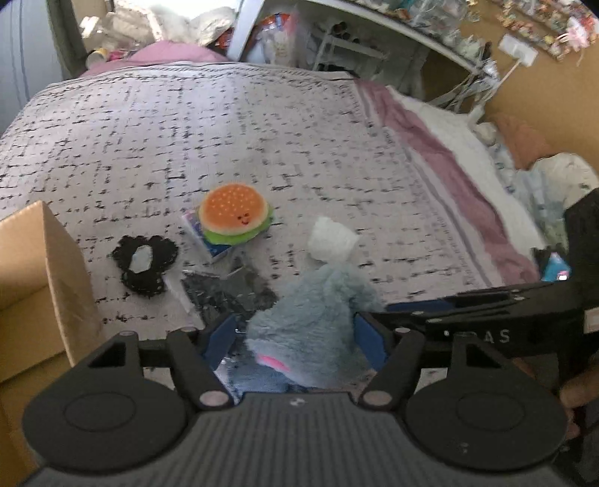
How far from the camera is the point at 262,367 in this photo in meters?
0.188

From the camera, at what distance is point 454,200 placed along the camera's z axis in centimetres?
41.7

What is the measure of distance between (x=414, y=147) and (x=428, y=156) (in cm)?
3.4

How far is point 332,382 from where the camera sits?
0.154 meters

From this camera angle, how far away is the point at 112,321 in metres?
0.192

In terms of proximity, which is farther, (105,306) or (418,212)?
(418,212)

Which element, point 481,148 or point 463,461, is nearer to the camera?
point 463,461

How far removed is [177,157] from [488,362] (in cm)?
35.1

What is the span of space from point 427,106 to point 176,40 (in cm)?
76.4

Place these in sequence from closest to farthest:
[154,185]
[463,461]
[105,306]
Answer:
1. [463,461]
2. [105,306]
3. [154,185]

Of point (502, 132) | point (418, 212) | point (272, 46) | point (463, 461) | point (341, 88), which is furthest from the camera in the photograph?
point (272, 46)

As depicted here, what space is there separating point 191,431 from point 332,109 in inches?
21.07

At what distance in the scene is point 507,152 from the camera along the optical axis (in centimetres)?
62.1

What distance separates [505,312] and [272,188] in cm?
26.3

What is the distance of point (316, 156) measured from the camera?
365 mm

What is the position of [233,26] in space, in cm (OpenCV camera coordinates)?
(-17.6, -62.5, 57.7)

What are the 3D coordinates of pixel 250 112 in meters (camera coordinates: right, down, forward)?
(-0.072, -0.217, 0.398)

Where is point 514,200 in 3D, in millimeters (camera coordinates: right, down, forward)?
(590, -133, 573)

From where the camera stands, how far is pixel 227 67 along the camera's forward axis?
489 mm

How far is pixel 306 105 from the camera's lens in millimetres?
453

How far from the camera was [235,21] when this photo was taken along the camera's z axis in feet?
1.857

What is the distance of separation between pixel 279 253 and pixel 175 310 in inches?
4.29

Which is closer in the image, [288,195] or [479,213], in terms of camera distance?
[288,195]
